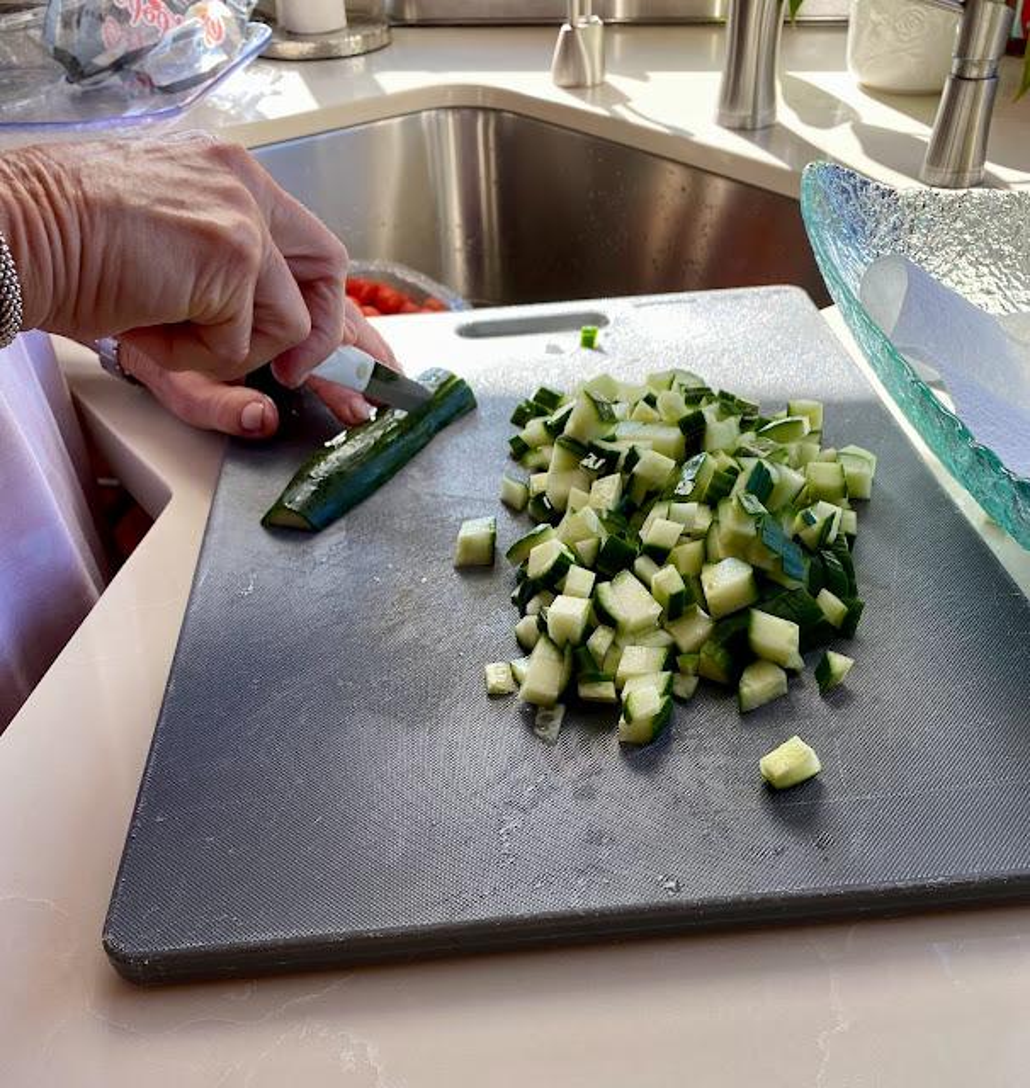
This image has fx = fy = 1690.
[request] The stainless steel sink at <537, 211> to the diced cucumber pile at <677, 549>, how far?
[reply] It comes to 62 cm.
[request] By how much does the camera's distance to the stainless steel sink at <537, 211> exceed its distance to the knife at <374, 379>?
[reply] I'd say 44 cm.
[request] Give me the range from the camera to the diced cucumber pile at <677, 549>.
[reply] It's roughly 79 cm from the lens.
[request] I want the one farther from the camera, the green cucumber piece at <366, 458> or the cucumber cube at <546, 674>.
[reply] The green cucumber piece lies farther out.
